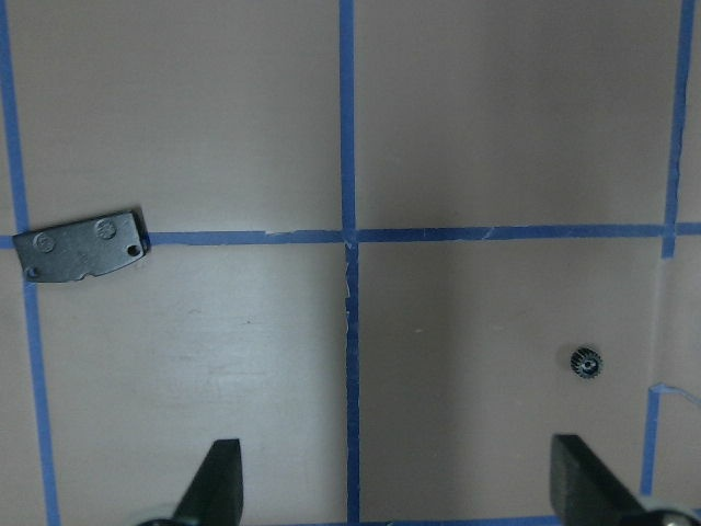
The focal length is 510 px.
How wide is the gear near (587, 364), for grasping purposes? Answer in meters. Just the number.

0.025

